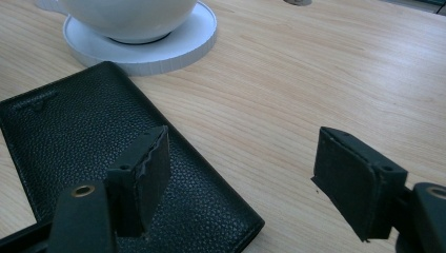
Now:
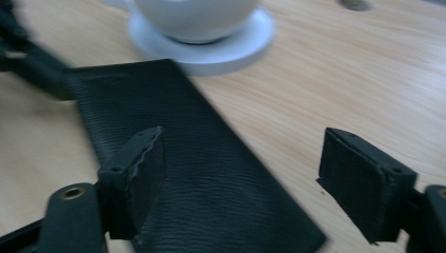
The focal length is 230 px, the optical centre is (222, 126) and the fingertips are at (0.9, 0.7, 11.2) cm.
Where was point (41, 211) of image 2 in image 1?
out of view
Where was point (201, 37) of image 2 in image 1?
[141, 36]
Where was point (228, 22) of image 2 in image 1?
[168, 18]
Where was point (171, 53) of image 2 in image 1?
[112, 54]
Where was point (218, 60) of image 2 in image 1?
[160, 58]
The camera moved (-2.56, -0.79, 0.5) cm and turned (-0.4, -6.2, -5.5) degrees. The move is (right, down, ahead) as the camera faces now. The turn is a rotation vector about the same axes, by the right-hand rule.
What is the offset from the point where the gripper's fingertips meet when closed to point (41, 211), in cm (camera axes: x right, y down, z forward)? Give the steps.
Match in image 1: out of view, so can't triangulate
Depth by eye ≈ 13.8 cm
Right of the camera ≈ -11.0 cm
Down from the camera ≈ 5.2 cm
Offset = (right, down, depth) - fingertips = (-11.0, 5.2, 13.8) - (0.9, 0.7, 11.2) = (-11.9, 4.5, 2.6) cm
Would the fingertips close on that exact spot? no
